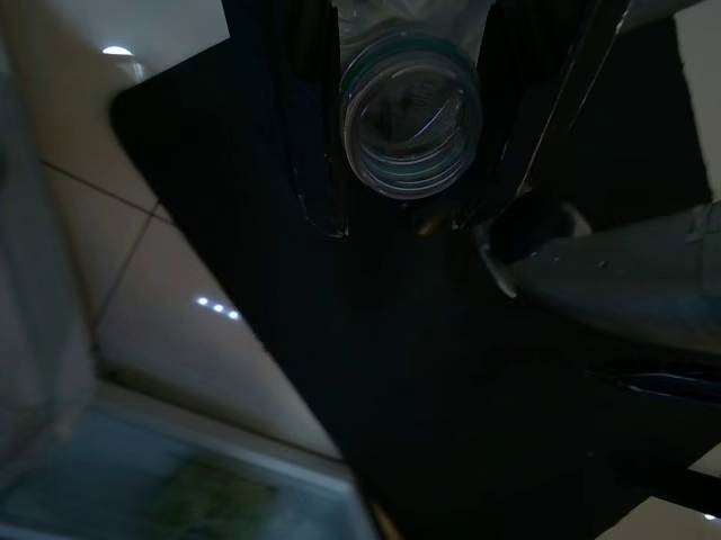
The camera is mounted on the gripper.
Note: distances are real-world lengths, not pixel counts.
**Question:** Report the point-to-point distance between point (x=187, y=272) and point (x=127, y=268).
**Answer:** Approx. 3.6 in.

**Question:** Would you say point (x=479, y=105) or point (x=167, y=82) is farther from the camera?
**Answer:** Point (x=167, y=82).

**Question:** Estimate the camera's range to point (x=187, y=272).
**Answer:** Approx. 29.2 in.

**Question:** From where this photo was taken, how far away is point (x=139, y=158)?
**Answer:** Approx. 26.6 in.

